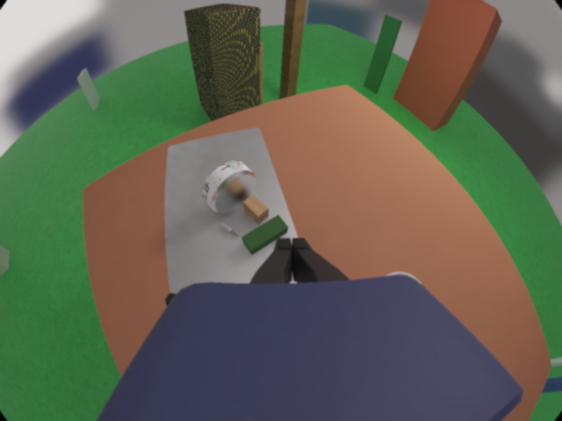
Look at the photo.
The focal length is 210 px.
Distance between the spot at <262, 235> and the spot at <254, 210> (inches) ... 1.6 inches
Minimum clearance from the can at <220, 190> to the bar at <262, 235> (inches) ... 2.1 inches
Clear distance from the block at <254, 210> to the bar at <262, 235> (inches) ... 0.4 inches
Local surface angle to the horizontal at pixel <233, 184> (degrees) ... 89 degrees
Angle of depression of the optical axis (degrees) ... 60 degrees
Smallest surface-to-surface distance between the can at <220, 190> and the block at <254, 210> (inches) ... 0.3 inches
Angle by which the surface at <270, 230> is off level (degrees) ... 0 degrees
